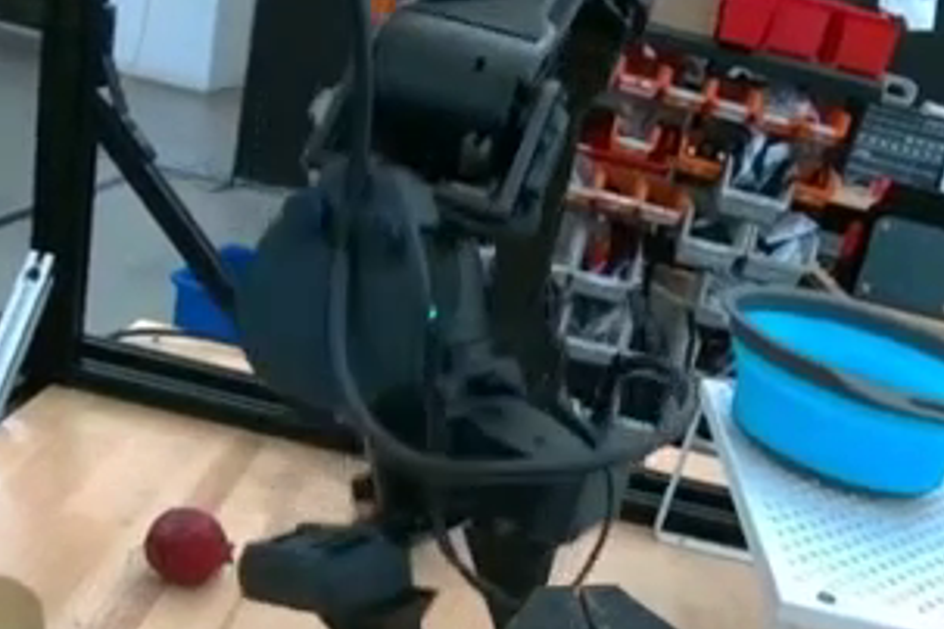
The distance of the blue bowl @ (867, 400) from the dark red pomegranate @ (191, 552) is about 15.7 in.
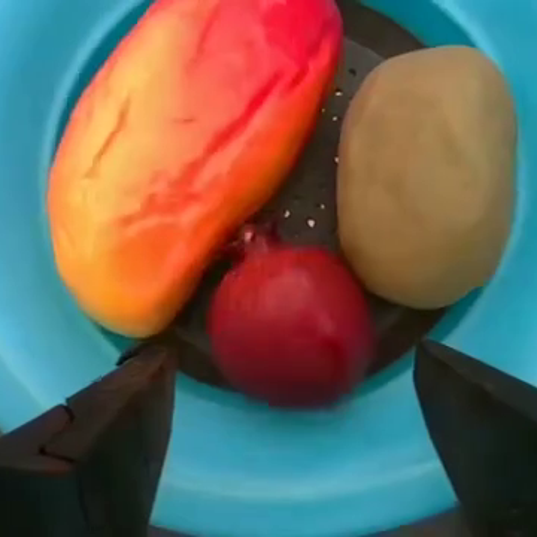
The distance of the blue bowl @ (272, 475) from the tan fruit @ (428, 132) is about 3.6 in.
